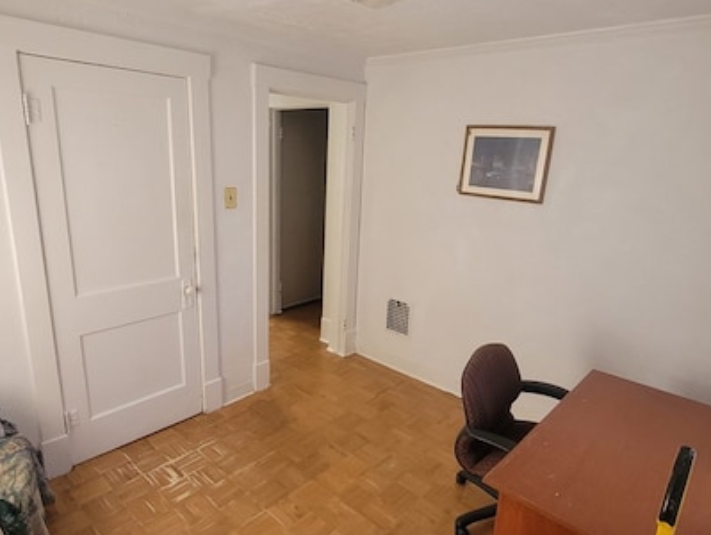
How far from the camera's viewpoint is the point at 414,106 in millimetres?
3140

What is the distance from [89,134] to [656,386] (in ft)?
10.2

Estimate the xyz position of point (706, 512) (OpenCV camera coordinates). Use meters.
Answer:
(0.99, 0.70, 1.34)

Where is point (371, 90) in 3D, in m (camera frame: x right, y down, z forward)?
(0.10, -1.31, 3.34)

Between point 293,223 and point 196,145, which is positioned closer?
point 196,145

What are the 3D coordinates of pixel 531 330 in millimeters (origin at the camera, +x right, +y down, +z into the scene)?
(1068, 391, 2837)

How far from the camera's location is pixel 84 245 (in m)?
2.14

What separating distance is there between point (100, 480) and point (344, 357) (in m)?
2.00

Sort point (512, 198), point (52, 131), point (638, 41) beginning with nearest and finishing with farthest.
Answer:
point (52, 131), point (638, 41), point (512, 198)

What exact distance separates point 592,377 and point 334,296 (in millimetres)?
2113

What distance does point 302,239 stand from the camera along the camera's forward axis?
4760 millimetres

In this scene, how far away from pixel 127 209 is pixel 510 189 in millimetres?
2191

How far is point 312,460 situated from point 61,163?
1984 millimetres

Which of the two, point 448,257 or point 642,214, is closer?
point 642,214

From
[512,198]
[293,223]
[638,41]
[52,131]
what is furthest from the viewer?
[293,223]

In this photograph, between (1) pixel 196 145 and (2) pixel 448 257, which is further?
(2) pixel 448 257

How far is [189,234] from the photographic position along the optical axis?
2.54 meters

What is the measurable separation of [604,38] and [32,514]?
3345 millimetres

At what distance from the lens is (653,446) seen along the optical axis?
5.36 feet

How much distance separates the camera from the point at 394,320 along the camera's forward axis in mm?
3549

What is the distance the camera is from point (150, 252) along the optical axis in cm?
239

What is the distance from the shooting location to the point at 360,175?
138 inches

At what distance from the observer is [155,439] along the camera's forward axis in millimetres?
2563
